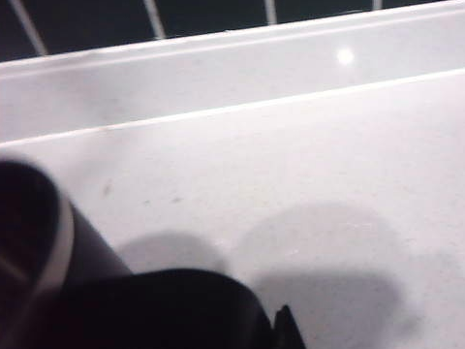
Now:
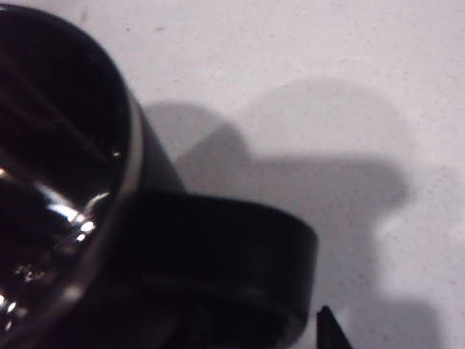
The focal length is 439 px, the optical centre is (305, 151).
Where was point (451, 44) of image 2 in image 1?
[448, 208]
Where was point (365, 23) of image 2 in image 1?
[366, 189]
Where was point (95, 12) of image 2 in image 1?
[117, 184]
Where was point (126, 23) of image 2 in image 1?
[145, 195]
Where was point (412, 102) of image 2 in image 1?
[416, 269]
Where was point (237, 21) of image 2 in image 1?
[248, 190]
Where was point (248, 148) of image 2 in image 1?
hidden
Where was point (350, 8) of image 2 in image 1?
[351, 174]
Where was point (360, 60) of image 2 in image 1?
[364, 226]
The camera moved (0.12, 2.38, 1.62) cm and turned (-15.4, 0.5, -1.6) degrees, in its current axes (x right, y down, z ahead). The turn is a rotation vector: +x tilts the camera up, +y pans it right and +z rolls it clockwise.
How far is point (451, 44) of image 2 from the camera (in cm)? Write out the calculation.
Match in image 1: (448, 208)
Lens distortion: small
Without the rotation = (448, 208) rotated by (15.4, -0.5, 1.6) degrees = (444, 93)
Parallax in y = 93 - 44 = 49 px
Pixels from centre = 93 - 151 = -58 px
Depth = (focal length * move down - pixels from centre * move ahead) / parallax = (439 * 2.38 - (-58) * 1.62) / 49 = (1044.82 - (-93.96)) / 49 = 1138.78 / 49 = 23.2 cm
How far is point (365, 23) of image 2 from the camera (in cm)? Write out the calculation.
Match in image 1: (366, 189)
Lens distortion: small
Without the rotation = (366, 189) rotated by (15.4, -0.5, 1.6) degrees = (363, 72)
Parallax in y = 72 - 23 = 49 px
Pixels from centre = 72 - 151 = -79 px
Depth = (focal length * move down - pixels from centre * move ahead) / parallax = (439 * 2.38 - (-79) * 1.62) / 49 = (1044.82 - (-127.98)) / 49 = 1172.8 / 49 = 23.9 cm
